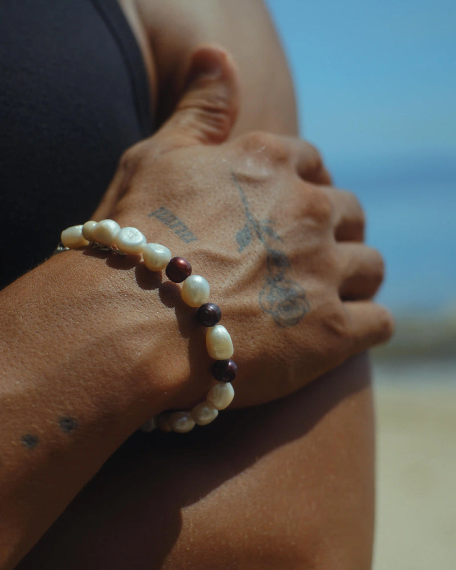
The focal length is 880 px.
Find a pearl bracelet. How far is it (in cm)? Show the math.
Pixel: (189, 296)
Endpoints: (110, 219), (225, 407)
Size in the image = √((225 - 110)² + (407 - 219)²) = 220 px
True size ≈ 7.0 cm
Distance from the camera = focal length · true size / size in the image = 880 · 7.0 / 220 = 28.0 cm
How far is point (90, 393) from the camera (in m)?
0.264
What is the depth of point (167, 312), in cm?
27.9
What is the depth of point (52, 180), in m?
0.326
